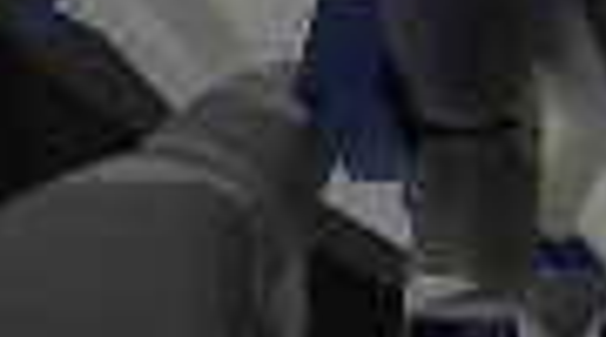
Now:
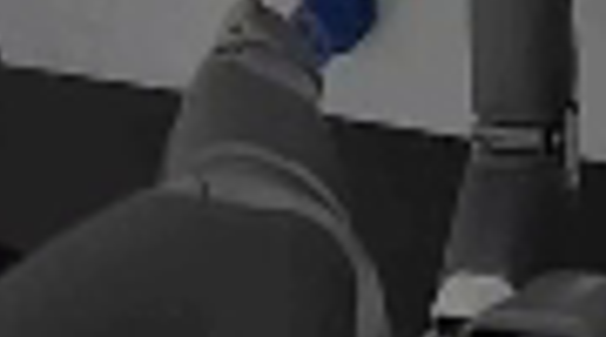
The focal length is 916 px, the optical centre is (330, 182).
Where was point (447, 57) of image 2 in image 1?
out of view
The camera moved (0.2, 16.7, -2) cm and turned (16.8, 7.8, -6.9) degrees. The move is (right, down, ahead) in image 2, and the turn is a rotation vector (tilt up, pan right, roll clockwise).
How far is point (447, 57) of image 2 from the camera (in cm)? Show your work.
Match in image 1: out of view, so can't triangulate
Depth ≈ 26.4 cm
